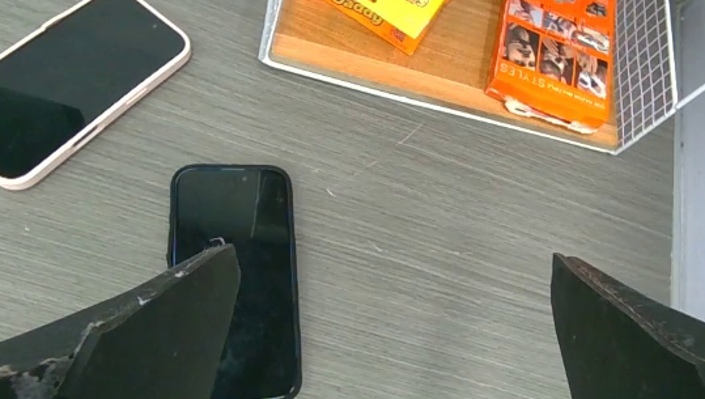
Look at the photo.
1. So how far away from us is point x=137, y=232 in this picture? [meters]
0.36 m
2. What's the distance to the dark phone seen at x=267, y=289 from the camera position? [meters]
0.35 m
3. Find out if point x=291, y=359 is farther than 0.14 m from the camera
Yes
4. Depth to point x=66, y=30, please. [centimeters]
39 cm
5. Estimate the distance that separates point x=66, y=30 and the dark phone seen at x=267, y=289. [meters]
0.22 m
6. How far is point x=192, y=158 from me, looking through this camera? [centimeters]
39 cm
